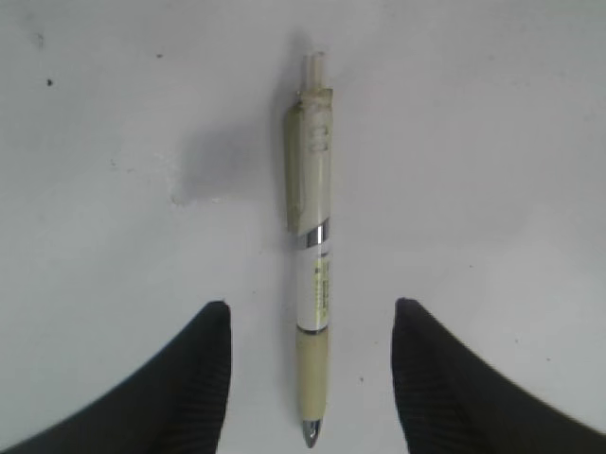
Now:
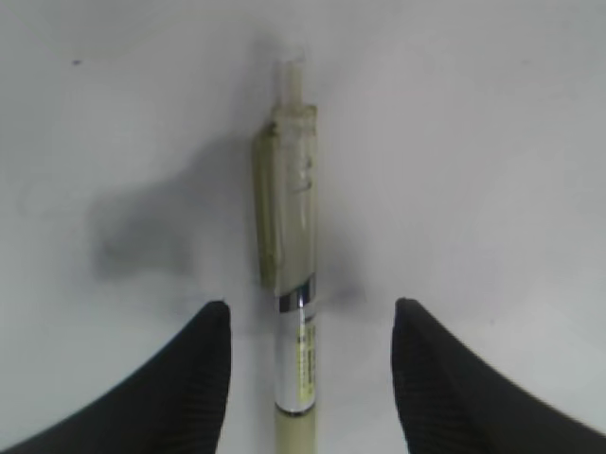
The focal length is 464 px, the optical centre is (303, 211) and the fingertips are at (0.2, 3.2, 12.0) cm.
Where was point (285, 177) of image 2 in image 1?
[307, 141]
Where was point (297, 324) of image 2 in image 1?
[315, 258]
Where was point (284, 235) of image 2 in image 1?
[306, 187]
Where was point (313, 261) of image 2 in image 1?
[328, 208]
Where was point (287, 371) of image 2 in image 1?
[305, 296]
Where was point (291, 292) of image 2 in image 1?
[310, 232]
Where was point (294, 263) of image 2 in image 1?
[313, 209]
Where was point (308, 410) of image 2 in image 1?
[322, 330]
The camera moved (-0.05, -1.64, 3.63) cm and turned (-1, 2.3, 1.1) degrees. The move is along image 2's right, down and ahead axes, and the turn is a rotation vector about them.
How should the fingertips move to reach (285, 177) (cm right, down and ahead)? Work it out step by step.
In image 1: (307, 141)
Lens distortion: small
With the camera's turn undone = (307, 141) rotated by (1, -2.3, -1.1) degrees = (287, 133)
Parallax in y = 133 - 177 = -44 px
Pixels from centre = 133 - 211 = -78 px
Depth = (focal length × move down - pixels from centre × move ahead) / parallax = (464 × (-1.64) - (-78) × 3.63) / (-44) = (-760.96 - (-283.14)) / (-44) = -477.82 / (-44) = 10.9 cm
Right of the camera = (x - centre x) × depth / focal length = (285 - 303) × 10.9 / 464 = -0.4 cm
Down from the camera = (y - centre y) × depth / focal length = (177 - 211) × 10.9 / 464 = -0.8 cm
Offset = (right, down, depth) - fingertips = (-0.4, -0.8, 10.9) - (0.2, 3.2, 12.0) = (-0.6, -4.0, -1.1) cm
Would the fingertips close on that exact spot? no
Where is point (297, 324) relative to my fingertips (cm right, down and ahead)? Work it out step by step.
In image 1: (315, 258)
Lens distortion: small
With the camera's turn undone = (315, 258) rotated by (1, -2.3, -1.1) degrees = (297, 250)
Parallax in y = 250 - 324 = -74 px
Pixels from centre = 250 - 211 = 39 px
Depth = (focal length × move down - pixels from centre × move ahead) / parallax = (464 × (-1.64) - 39 × 3.63) / (-74) = (-760.96 - 141.57) / (-74) = -902.53 / (-74) = 12.2 cm
Right of the camera = (x - centre x) × depth / focal length = (297 - 303) × 12.2 / 464 = -0.2 cm
Down from the camera = (y - centre y) × depth / focal length = (324 - 211) × 12.2 / 464 = 3.0 cm
Offset = (right, down, depth) - fingertips = (-0.2, 3.0, 12.2) - (0.2, 3.2, 12.0) = (-0.4, -0.2, 0.2) cm
Would the fingertips close on that exact spot? yes
